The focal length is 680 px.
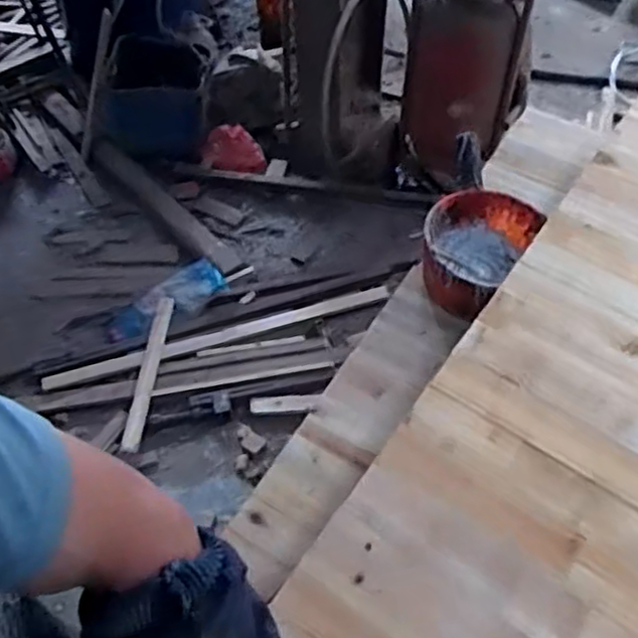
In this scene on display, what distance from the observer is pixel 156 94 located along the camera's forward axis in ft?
6.679

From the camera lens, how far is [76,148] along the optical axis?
2164mm

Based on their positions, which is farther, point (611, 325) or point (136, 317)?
point (136, 317)

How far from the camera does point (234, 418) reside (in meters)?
1.652

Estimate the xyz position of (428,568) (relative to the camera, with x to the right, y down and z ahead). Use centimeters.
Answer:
(10.4, 23.7, 64.2)

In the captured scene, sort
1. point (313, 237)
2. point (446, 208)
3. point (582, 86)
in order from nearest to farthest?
1. point (446, 208)
2. point (313, 237)
3. point (582, 86)

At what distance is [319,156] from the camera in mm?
2167

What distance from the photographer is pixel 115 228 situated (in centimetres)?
204.7

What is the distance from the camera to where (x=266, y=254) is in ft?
6.529

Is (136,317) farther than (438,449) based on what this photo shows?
Yes

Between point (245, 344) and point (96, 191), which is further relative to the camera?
point (96, 191)

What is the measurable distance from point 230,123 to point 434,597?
1929 millimetres

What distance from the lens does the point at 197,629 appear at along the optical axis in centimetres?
40.9

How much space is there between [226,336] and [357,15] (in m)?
0.977

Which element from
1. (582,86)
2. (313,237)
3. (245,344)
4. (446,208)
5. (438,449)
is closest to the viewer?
(438,449)

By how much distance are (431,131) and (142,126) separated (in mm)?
886

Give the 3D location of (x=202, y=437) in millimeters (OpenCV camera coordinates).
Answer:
(-281, 286, 1634)

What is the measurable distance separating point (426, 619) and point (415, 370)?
0.409 m

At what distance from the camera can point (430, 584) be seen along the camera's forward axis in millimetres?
634

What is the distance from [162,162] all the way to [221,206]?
25.0 centimetres

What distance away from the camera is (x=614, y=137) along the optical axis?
1024 mm

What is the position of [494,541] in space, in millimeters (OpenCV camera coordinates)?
(171, 217, 659)

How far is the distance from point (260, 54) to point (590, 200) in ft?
5.429
